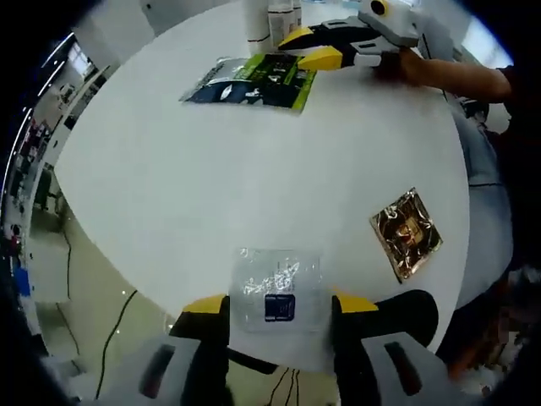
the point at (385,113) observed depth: 154 mm
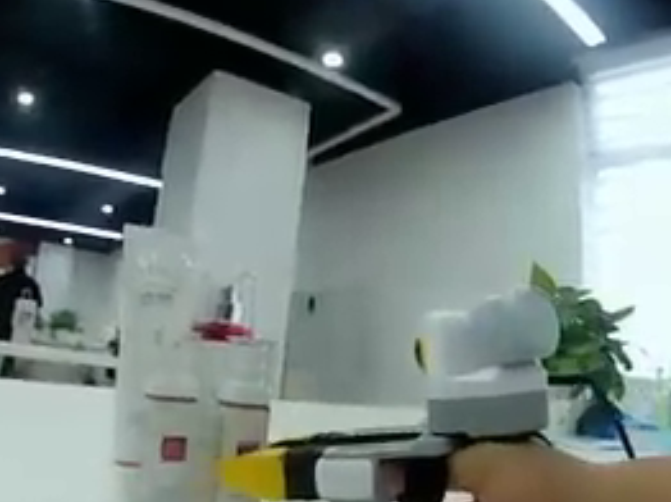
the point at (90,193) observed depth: 4896 mm
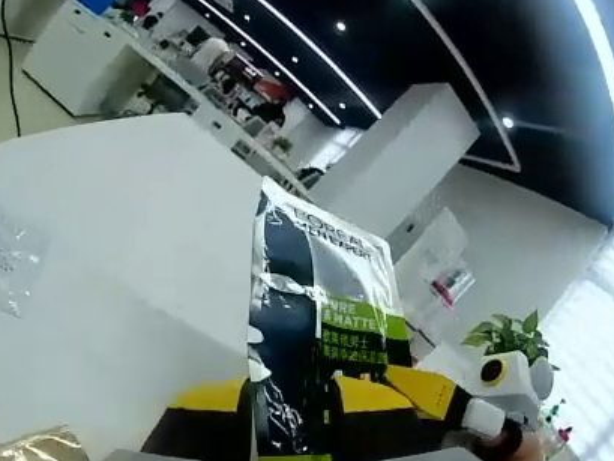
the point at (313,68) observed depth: 4371 mm
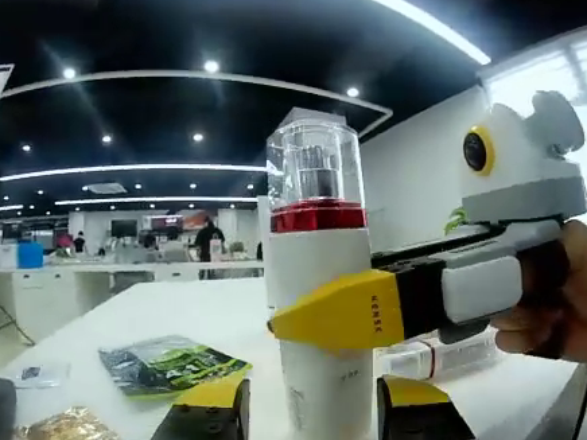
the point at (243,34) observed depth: 2095 mm
